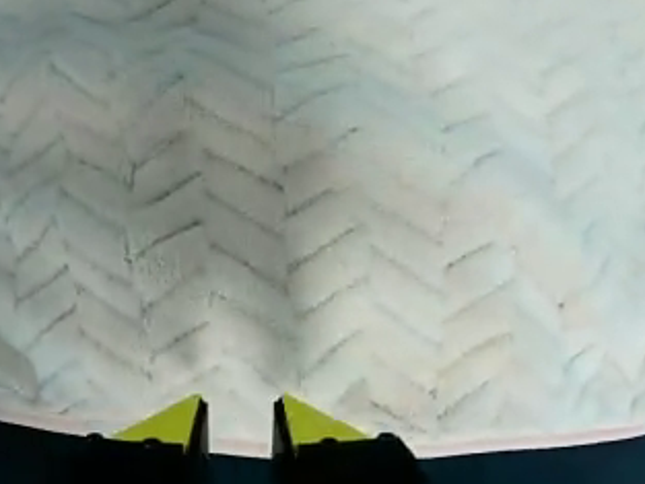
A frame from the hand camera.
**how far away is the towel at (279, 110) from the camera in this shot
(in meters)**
around 0.14 m

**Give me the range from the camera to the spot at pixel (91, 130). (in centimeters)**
around 14 cm

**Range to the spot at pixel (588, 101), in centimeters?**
around 15 cm

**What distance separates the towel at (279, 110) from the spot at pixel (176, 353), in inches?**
around 3 in

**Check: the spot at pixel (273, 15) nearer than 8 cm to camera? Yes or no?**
no

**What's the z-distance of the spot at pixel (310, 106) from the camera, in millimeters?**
around 142 mm

